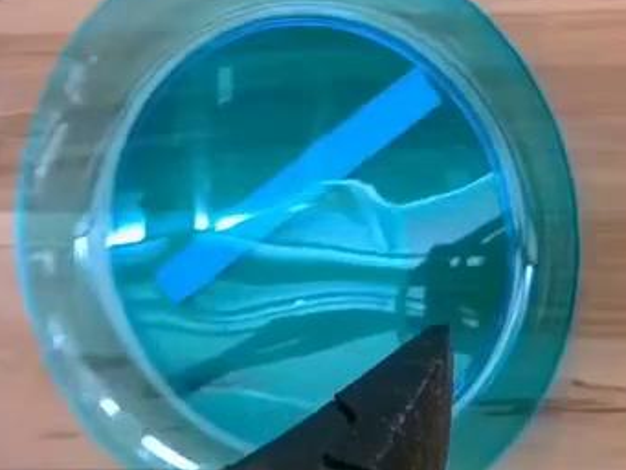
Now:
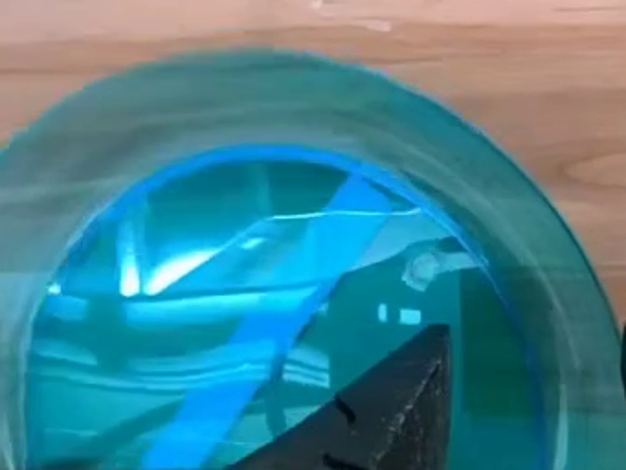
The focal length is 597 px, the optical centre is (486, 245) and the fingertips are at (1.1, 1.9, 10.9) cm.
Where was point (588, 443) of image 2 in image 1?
[516, 356]
